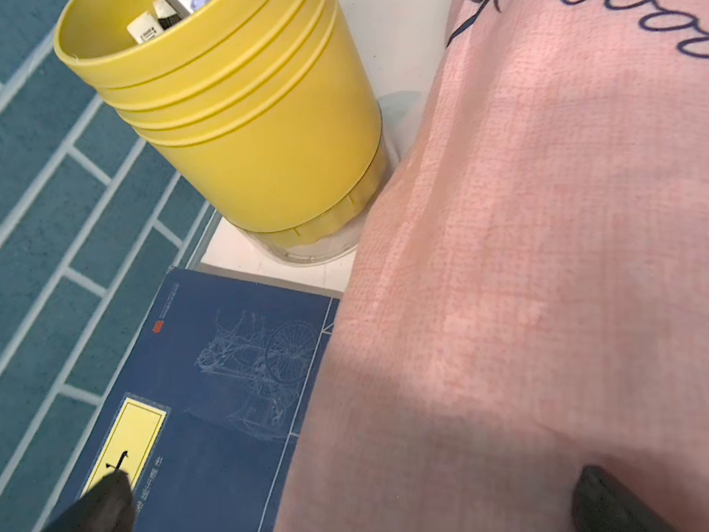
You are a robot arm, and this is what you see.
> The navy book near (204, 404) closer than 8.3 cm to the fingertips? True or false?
False.
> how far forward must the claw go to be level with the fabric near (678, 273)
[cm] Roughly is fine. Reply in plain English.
In the pointing direction, the distance still to close between the jaws and the fabric near (678, 273) is 3 cm.
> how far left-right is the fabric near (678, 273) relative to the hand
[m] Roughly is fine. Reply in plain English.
The sideways correction needed to align the end effector with the fabric near (678, 273) is 0.08 m right.
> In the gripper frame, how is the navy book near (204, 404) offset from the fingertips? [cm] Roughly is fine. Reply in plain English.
Using the gripper's own axes, the move from the fingertips to the navy book near (204, 404) is 9 cm left, 13 cm down and 12 cm forward.
